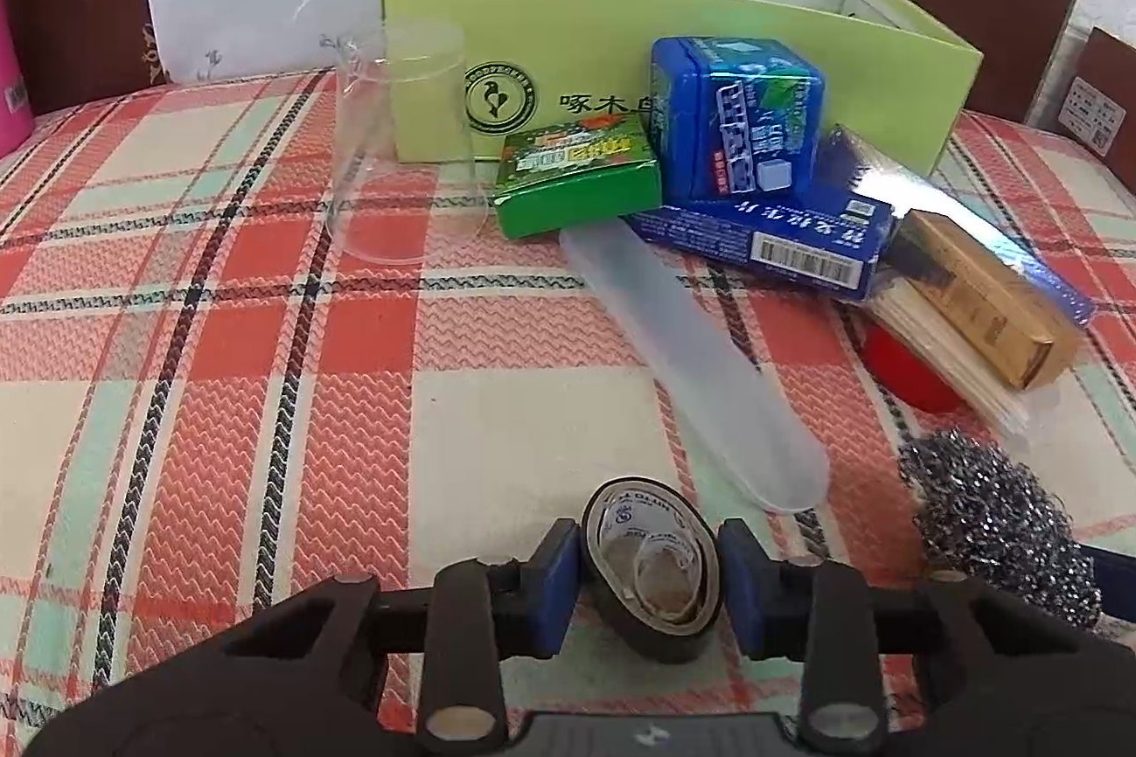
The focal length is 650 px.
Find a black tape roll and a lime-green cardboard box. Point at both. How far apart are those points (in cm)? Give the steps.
Black tape roll: pixel (671, 642), depth ≈ 13.9 cm
Lime-green cardboard box: pixel (560, 7), depth ≈ 22.4 cm
Difference in the image plane ≈ 20.8 cm
Depth difference = 22.4 - 13.9 = 8.5 cm
Distance = √(difference in the image plane² + depth difference²) = √(20.8² + 8.5²) = 22.5 cm
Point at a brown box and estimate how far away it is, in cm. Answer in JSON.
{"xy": [1026, 338], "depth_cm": 19.4}
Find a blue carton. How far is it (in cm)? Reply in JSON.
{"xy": [735, 105], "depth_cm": 21.5}
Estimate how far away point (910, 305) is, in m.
0.224
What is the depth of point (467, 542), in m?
0.164
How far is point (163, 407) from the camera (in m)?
0.169
